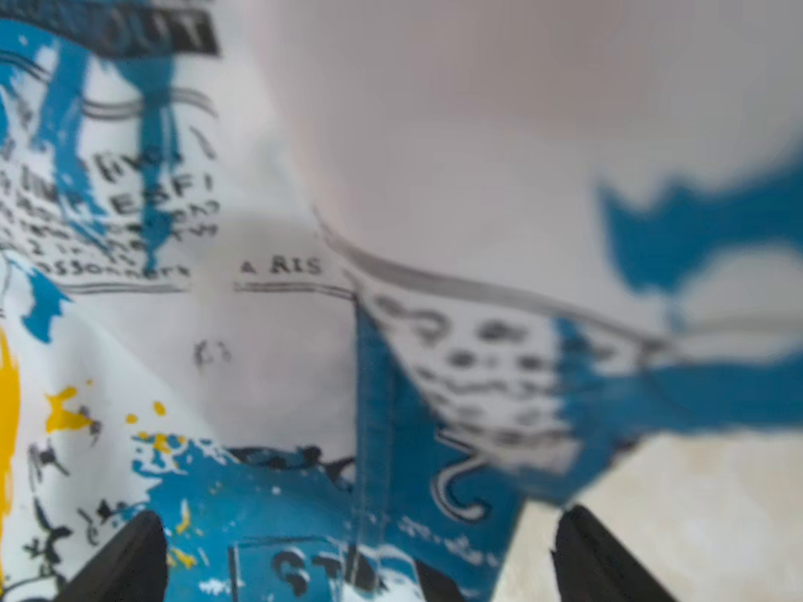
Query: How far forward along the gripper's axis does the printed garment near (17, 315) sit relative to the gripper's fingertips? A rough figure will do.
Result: About 4 centimetres.
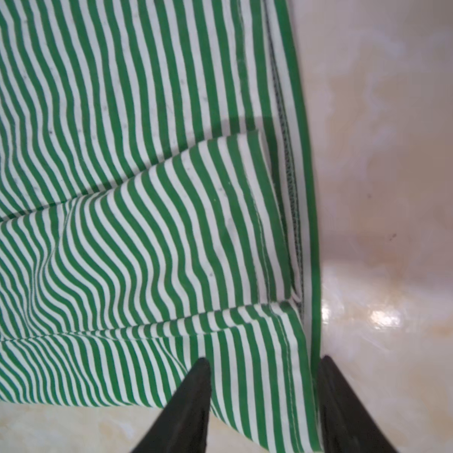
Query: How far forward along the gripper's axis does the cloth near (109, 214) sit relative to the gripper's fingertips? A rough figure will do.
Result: About 7 centimetres.
